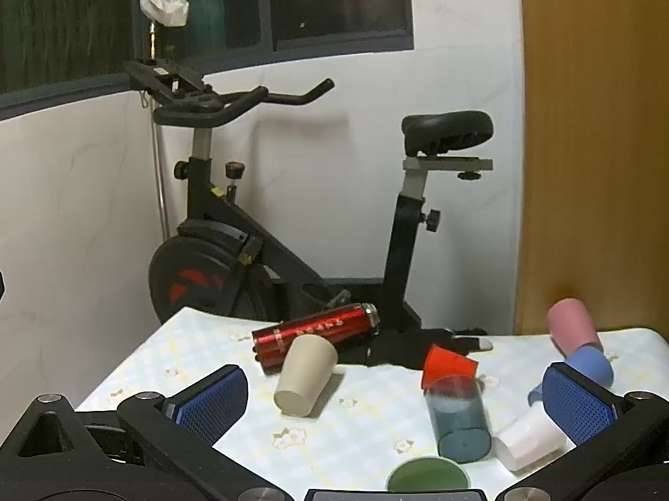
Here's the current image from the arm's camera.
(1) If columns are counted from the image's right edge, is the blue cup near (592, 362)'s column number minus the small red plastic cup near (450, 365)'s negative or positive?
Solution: negative
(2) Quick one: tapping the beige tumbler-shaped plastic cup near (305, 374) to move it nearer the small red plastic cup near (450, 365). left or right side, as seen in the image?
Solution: left
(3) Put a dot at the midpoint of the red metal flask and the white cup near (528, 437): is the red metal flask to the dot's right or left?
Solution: left
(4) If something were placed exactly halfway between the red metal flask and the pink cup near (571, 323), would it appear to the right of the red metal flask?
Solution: yes
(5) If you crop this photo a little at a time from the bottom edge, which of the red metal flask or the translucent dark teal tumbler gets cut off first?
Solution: the translucent dark teal tumbler
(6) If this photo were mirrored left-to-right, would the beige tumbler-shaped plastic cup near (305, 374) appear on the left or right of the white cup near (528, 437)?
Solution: right
